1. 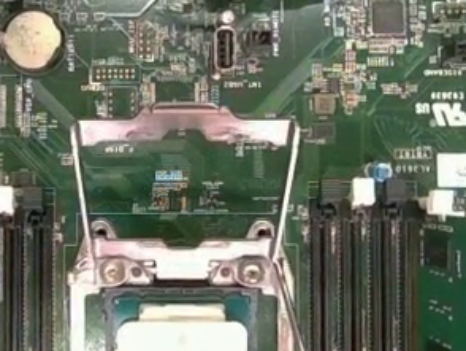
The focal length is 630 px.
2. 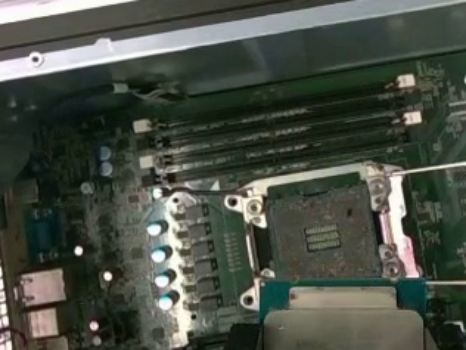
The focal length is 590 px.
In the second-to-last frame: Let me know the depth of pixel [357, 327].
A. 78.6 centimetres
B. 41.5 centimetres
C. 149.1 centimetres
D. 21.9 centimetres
D
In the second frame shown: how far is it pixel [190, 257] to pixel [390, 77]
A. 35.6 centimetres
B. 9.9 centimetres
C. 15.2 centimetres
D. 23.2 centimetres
C
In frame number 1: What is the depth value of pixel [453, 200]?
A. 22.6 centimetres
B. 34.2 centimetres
A
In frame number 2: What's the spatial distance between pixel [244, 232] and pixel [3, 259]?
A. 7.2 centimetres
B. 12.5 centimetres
B
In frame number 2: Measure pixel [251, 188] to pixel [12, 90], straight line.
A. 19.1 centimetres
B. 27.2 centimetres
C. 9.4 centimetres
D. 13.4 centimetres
D
